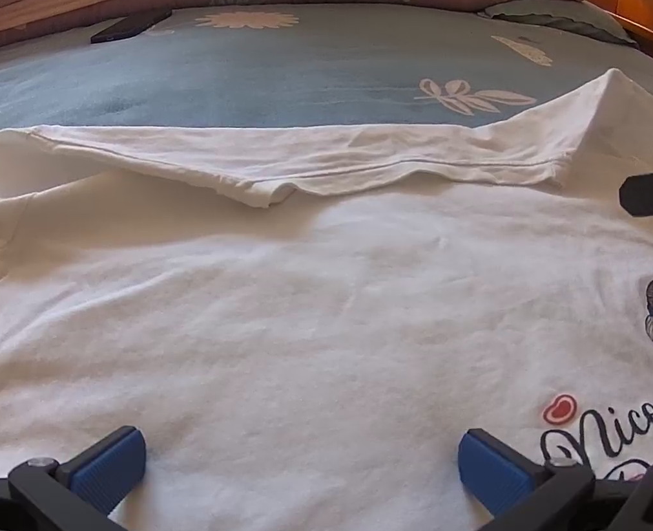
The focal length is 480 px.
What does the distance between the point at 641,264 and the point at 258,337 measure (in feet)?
0.691

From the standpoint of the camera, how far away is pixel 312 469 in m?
0.136

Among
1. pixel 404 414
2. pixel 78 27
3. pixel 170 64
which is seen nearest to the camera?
pixel 404 414

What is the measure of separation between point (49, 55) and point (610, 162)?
671 mm

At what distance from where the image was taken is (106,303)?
0.593ft

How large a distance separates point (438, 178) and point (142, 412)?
21.3cm

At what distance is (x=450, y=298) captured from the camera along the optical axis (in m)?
0.197

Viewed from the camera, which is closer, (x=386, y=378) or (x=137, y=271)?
(x=386, y=378)

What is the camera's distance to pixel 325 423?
149 mm

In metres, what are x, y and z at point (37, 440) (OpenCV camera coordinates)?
(-0.098, 0.057, 0.133)

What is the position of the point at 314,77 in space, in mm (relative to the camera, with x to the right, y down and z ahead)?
(-9, -175, 424)

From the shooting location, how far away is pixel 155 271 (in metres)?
0.198

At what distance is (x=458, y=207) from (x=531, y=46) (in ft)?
1.781

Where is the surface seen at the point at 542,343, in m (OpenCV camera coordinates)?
(0.088, 0.030, 0.179)

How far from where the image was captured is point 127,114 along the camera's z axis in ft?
1.132

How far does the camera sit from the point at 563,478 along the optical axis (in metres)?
0.085

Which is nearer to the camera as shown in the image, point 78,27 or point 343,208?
point 343,208

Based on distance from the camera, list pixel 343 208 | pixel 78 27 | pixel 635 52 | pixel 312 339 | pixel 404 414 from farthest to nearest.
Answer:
pixel 635 52
pixel 78 27
pixel 343 208
pixel 312 339
pixel 404 414

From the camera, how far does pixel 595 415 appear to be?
0.152 meters

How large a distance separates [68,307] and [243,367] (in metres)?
0.081

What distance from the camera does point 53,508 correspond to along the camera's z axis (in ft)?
0.225

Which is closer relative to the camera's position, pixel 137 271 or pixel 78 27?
pixel 137 271

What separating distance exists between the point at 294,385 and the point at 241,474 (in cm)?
3.8
